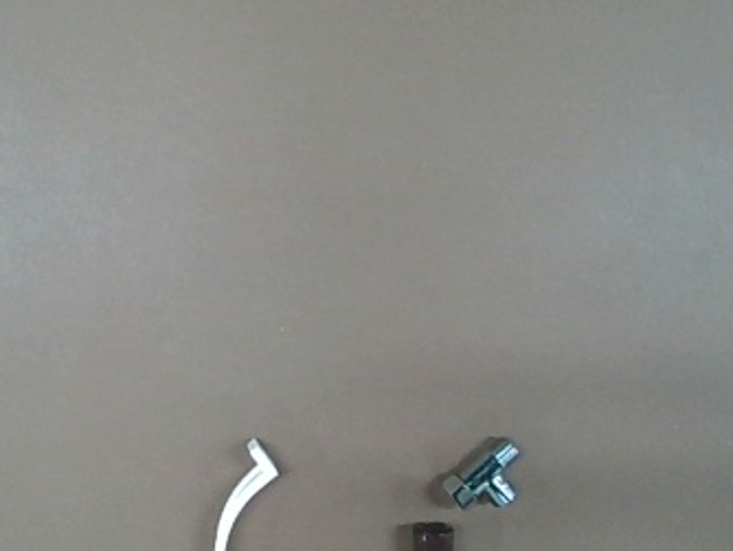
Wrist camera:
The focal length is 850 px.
### I want to know how far the spot at (350, 448) is from the spot at (396, 317). Give it in cm. No need to be exact.
10 cm

### Compute the norm of the vector from the spot at (598, 284) to the spot at (80, 40). Give it in cm. No need to be exact.
41 cm

### How far is the spot at (470, 295) to the spot at (69, 75) in cm? No need to be exact.
33 cm

### The spot at (470, 295) — depth in cm? No need to be exact.
63 cm

### What's the depth to the spot at (69, 75) in cm? No need to be exact.
60 cm

### How far into the scene is the spot at (350, 448), counting from the camera in cm? No need to be exact.
62 cm

